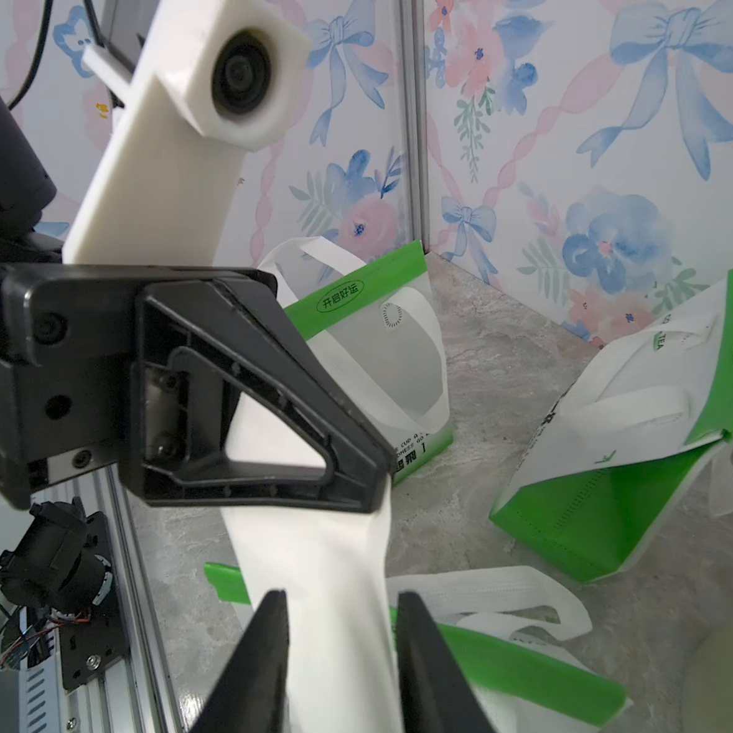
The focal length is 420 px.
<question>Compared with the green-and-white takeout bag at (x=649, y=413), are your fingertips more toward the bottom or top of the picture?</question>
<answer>bottom</answer>
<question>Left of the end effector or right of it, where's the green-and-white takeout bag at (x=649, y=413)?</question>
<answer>right</answer>
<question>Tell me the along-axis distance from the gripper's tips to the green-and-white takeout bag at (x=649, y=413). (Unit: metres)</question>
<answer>0.205 metres</answer>
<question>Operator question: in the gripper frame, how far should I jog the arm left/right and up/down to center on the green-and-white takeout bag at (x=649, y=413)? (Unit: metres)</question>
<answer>right by 0.219 metres / down by 0.075 metres</answer>
